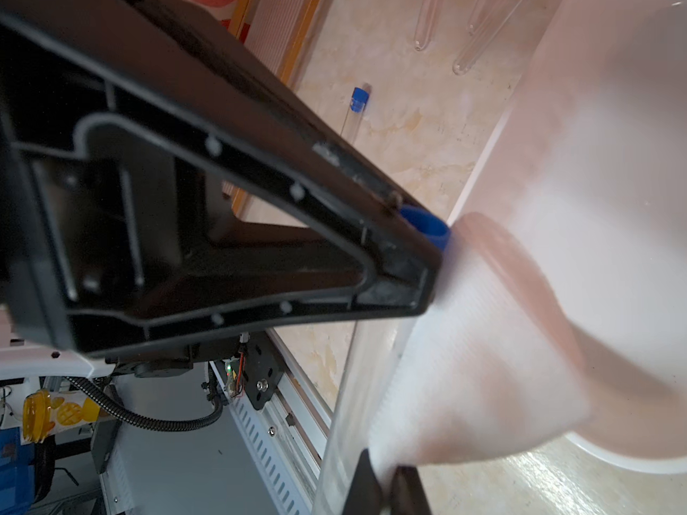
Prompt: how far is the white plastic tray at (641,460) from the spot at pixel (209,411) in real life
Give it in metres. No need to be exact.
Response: 0.51 metres

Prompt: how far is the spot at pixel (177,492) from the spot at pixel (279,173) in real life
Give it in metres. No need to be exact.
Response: 0.65 metres

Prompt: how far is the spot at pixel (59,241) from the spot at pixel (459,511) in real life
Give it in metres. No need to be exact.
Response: 0.30 metres

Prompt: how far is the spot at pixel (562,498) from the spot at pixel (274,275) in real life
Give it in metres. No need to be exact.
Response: 0.25 metres

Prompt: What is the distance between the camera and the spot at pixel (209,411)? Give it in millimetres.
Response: 526 millimetres

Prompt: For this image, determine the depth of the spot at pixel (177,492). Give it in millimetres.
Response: 563 millimetres

